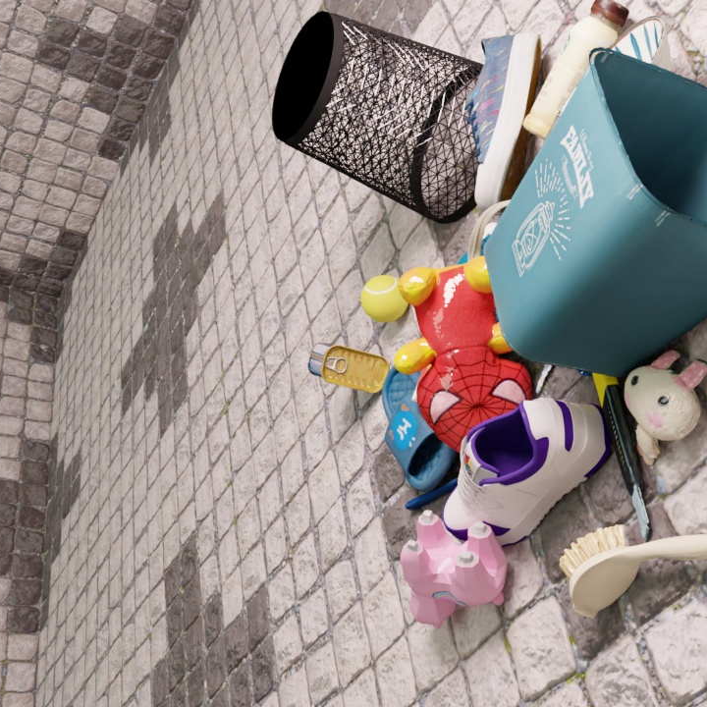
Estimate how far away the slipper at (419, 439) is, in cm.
112.6
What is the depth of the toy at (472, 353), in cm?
97.7
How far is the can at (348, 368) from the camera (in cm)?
124.8
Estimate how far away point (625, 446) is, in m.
0.84
